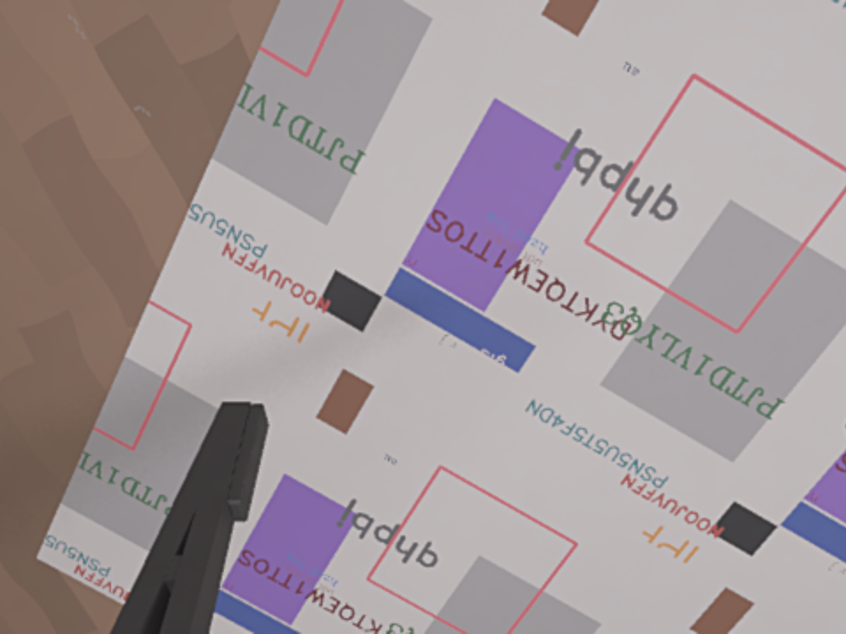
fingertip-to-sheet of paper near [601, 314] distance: 6.9 centimetres
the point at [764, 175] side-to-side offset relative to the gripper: 4.6 centimetres to the right
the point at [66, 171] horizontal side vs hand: Left
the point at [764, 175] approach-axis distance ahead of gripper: 6.6 centimetres
